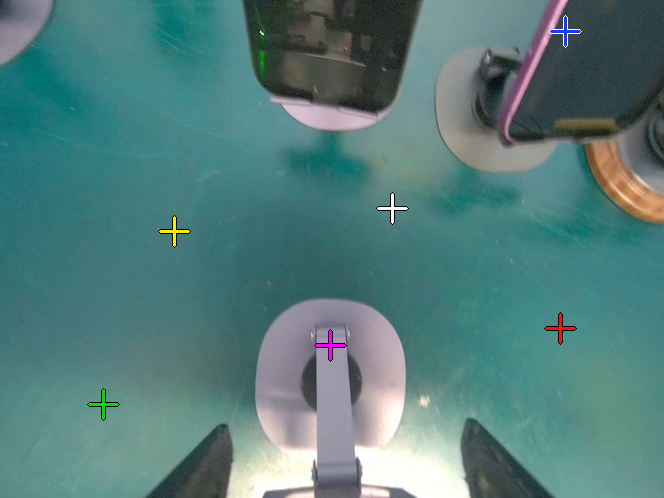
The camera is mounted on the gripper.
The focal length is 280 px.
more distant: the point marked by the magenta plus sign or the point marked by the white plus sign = the point marked by the white plus sign
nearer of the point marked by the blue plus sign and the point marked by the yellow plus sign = the point marked by the blue plus sign
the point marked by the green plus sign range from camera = 146 millimetres
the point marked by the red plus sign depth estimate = 156 millimetres
